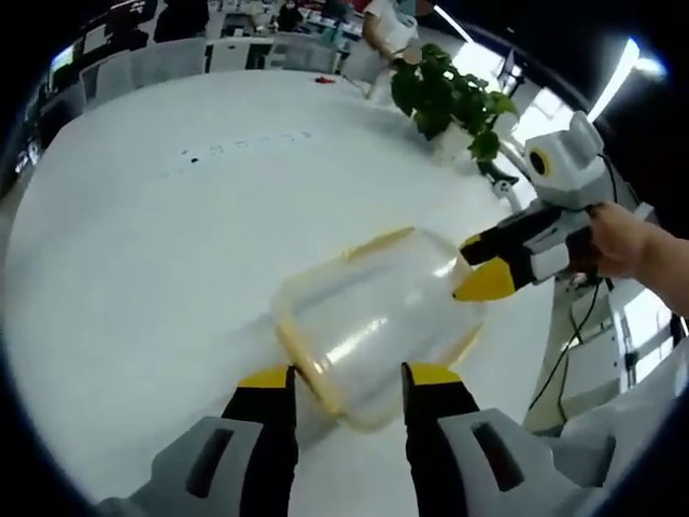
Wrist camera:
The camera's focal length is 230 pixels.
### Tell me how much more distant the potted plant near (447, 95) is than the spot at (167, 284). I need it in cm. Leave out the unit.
22.8

